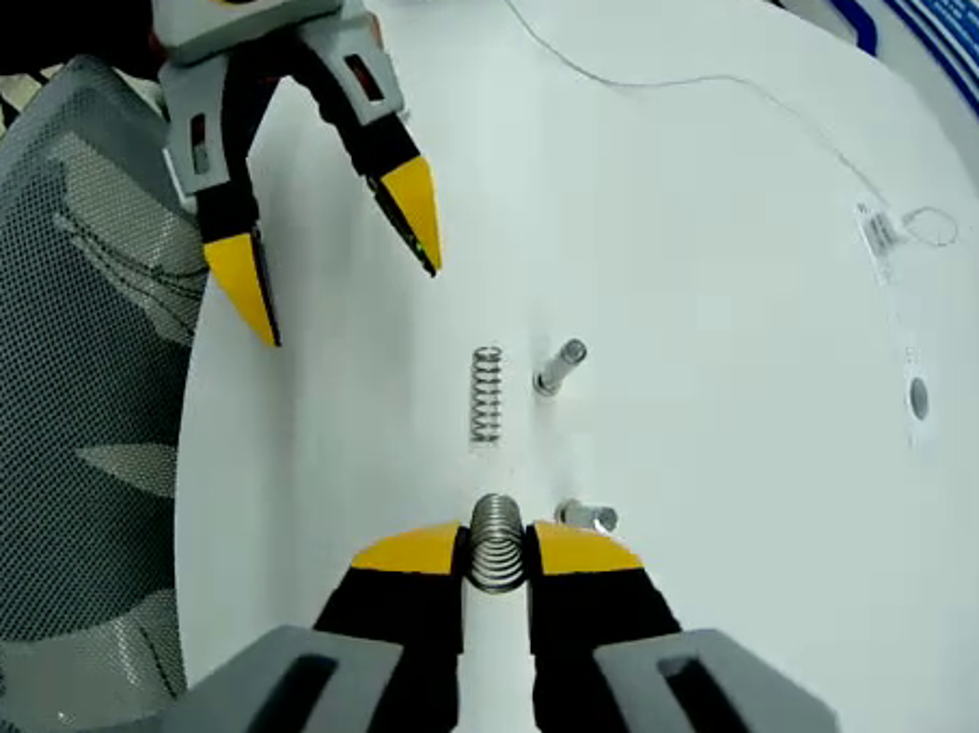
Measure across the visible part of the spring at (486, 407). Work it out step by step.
True size ≈ 5.3 cm
Opposite edges: (486, 348), (486, 443)
Size in pixels = 443 - 348 = 95 px
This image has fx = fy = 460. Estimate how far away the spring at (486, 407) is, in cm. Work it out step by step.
Depth = focal length · true size / size in pixels = 460 · 5.3 / 95 = 25.7 cm
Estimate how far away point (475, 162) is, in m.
0.315
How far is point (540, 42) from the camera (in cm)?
38.8
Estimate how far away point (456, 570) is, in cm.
8.1
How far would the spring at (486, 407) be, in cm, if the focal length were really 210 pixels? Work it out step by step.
Depth = focal length · true size / size in pixels = 210 · 5.3 / 95 = 11.7 cm
